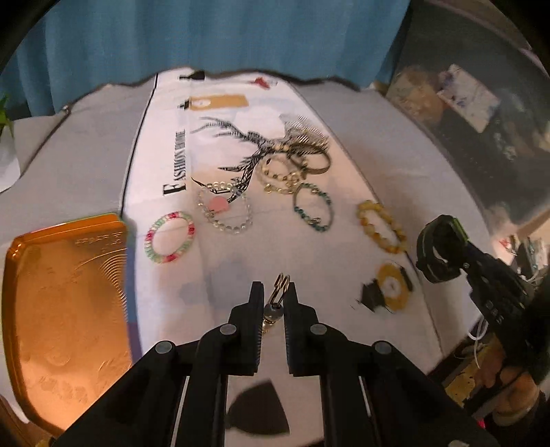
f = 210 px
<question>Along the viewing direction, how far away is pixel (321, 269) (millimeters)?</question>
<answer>~203 mm.</answer>
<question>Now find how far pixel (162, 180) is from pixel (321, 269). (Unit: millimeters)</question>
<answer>~206 mm.</answer>
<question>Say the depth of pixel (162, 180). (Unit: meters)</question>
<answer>~0.223 m.</answer>
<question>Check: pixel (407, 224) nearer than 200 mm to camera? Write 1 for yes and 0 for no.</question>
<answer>0</answer>
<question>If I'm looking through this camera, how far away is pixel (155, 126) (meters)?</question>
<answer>~0.273 m.</answer>
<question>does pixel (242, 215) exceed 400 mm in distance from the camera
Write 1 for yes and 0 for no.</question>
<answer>0</answer>
